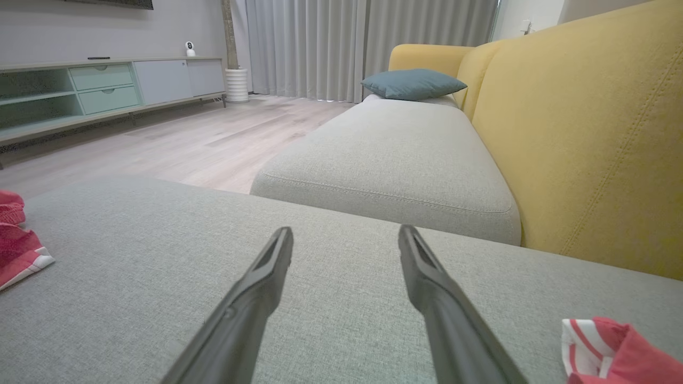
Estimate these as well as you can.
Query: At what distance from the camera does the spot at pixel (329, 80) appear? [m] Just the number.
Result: 3.454
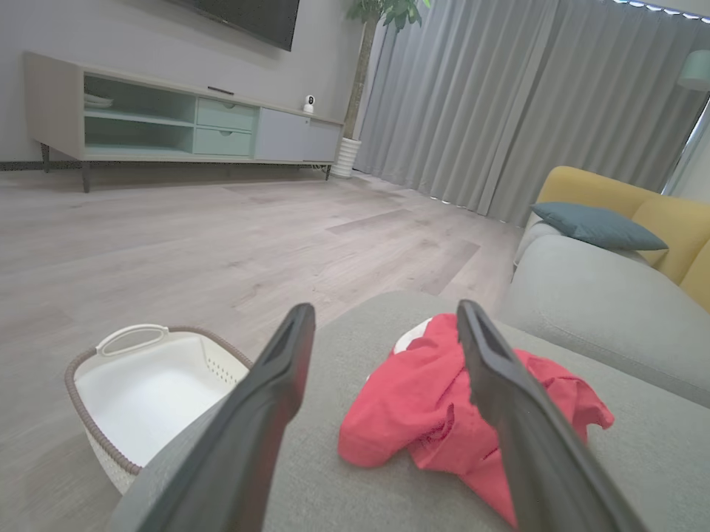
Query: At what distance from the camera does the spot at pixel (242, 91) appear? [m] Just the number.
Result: 2.550
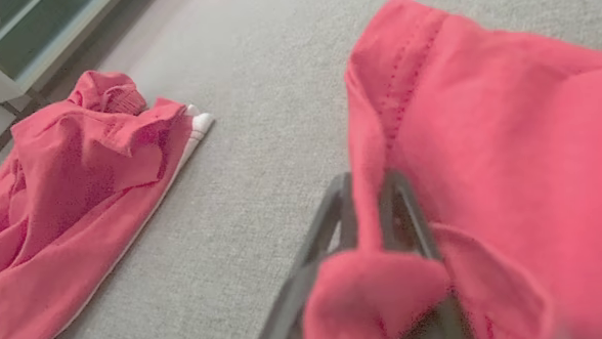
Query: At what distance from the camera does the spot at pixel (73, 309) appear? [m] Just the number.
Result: 0.290
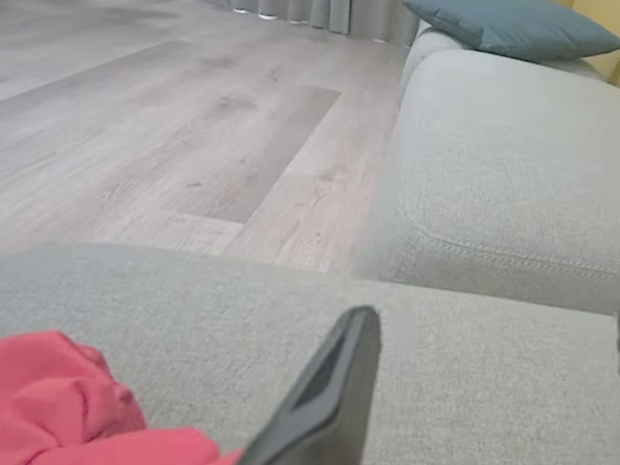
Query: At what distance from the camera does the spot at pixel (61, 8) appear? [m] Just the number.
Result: 2.962
